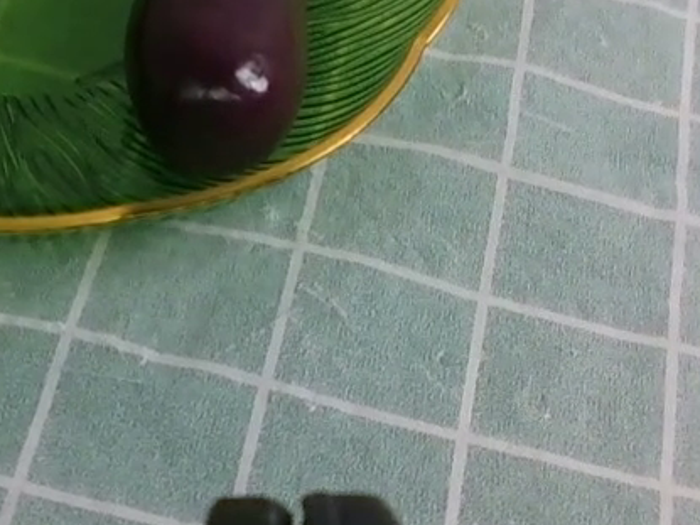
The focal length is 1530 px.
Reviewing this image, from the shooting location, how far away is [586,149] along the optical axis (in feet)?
1.371

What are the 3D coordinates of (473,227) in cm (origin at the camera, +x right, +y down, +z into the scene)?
(3.1, -0.9, 39.5)

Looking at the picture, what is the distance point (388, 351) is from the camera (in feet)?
1.210

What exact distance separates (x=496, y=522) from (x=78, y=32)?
0.567ft

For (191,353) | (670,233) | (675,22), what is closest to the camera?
(191,353)

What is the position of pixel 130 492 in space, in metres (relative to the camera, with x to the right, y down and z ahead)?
(-0.048, 0.051, 0.337)

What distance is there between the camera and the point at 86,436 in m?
0.342

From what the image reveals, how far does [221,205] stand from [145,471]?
0.076m

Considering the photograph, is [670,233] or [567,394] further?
[670,233]

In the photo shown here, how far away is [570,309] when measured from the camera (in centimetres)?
38.6

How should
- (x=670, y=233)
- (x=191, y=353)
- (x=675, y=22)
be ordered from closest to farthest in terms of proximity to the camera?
1. (x=191, y=353)
2. (x=670, y=233)
3. (x=675, y=22)

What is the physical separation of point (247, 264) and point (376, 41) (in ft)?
0.247

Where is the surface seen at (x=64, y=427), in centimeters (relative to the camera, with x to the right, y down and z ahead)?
(-6.4, 3.7, 34.3)

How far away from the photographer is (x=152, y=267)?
0.369m

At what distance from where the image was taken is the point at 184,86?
35.5 centimetres

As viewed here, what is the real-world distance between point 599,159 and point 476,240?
0.155 ft

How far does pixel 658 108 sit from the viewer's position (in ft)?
1.416

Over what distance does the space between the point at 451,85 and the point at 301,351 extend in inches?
3.94

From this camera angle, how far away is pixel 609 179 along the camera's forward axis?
413mm

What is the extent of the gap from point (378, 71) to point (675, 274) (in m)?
0.092

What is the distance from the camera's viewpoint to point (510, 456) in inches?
14.13

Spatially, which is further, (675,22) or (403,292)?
(675,22)
